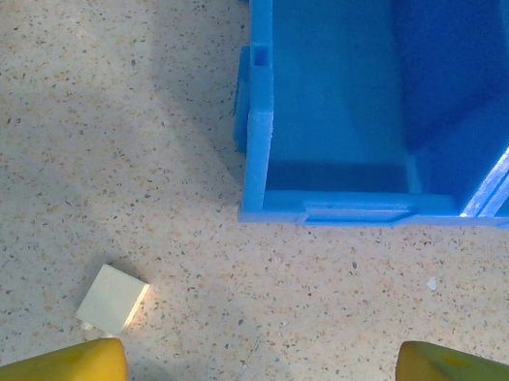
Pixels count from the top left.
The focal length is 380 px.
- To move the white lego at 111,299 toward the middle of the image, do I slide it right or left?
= right
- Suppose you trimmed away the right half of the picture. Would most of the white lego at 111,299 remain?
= yes
